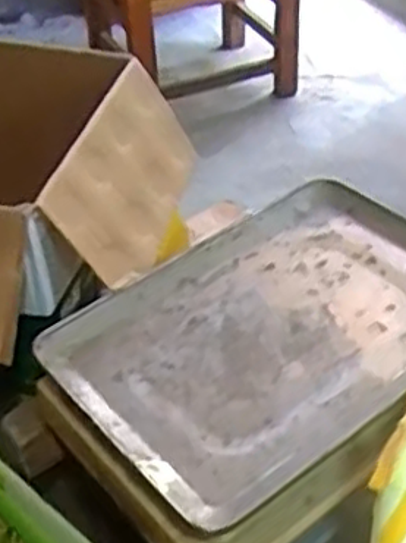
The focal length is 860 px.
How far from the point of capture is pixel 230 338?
686mm

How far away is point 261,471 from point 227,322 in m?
0.15

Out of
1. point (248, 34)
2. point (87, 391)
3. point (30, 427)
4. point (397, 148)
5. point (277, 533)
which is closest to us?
point (277, 533)

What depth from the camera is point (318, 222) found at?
75.9 centimetres

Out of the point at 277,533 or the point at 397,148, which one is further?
the point at 397,148

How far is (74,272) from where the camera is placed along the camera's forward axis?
785 mm

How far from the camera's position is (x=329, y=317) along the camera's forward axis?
2.242 feet

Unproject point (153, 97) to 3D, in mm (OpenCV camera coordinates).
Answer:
(-48, -167, 825)

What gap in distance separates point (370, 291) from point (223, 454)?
191 mm

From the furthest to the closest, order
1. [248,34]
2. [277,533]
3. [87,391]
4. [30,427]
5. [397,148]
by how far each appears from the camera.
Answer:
1. [248,34]
2. [397,148]
3. [30,427]
4. [87,391]
5. [277,533]

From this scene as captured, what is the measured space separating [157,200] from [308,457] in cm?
31.2

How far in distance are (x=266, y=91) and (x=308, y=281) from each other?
1144 millimetres

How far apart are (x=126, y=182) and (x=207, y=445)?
0.27 metres

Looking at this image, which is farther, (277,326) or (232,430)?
(277,326)

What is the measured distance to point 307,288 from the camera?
708 mm

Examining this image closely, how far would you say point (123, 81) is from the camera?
80.7 centimetres

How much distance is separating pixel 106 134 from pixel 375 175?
94.8cm

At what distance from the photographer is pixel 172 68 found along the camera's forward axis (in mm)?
1883

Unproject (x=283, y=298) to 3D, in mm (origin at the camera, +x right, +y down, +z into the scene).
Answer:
(66, 22, 703)

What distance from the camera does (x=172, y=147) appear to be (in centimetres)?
82.7

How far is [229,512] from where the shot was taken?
1.792ft

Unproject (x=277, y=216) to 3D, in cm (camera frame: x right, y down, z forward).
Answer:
(6.7, -5.0, 77.4)

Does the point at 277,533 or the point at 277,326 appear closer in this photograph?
the point at 277,533
